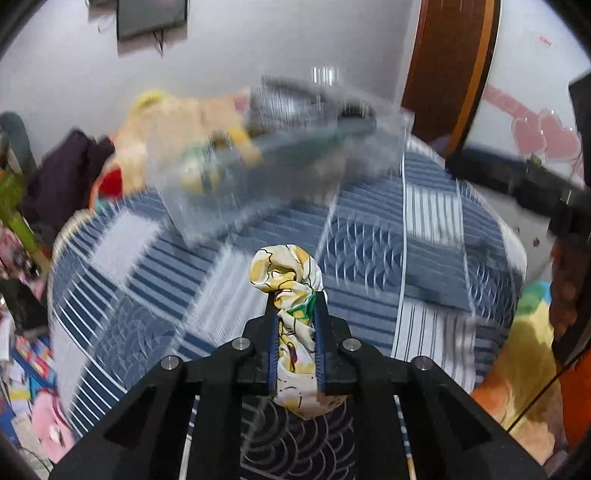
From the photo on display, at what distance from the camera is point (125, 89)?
84.4 cm

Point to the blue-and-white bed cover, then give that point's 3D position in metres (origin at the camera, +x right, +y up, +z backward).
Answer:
(373, 238), at (0.068, 0.001, -0.197)

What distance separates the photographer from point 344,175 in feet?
0.748

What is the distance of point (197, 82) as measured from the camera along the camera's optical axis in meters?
1.068

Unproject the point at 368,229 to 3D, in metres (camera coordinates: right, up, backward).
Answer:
(0.065, 0.010, -0.203)

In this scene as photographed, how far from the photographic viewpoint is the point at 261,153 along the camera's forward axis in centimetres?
16.0

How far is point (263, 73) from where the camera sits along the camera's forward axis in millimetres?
1227

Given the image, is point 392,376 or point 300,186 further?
point 300,186

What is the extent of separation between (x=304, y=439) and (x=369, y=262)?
140 mm

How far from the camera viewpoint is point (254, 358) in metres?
0.073

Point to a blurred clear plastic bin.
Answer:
(221, 207)

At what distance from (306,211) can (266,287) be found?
0.114 meters

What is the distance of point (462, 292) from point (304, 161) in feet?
0.587

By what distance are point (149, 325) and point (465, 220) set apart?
326 mm

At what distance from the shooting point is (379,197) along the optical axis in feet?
0.754

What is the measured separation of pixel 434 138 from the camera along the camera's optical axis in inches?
65.54

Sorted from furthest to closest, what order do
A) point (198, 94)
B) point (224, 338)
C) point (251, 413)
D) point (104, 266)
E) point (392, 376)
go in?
point (198, 94) > point (104, 266) > point (224, 338) > point (251, 413) > point (392, 376)

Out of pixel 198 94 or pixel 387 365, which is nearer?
pixel 387 365

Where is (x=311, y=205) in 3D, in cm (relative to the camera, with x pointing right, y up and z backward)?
(1.5, 3.2, -21.8)

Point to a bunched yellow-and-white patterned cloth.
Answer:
(283, 272)
